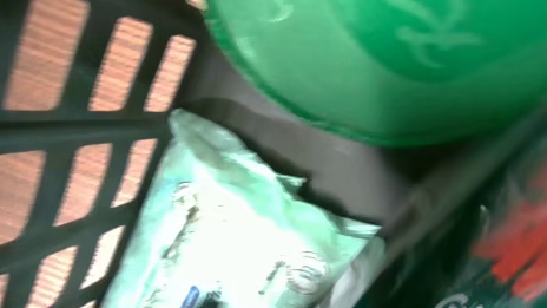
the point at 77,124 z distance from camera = 4.0 inches.
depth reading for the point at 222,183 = 5.1 inches.
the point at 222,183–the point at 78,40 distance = 2.3 inches.
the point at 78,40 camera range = 3.6 inches.
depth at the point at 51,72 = 3.5 inches.
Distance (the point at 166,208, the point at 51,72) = 2.4 inches.
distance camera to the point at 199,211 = 5.2 inches.
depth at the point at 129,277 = 5.7 inches.
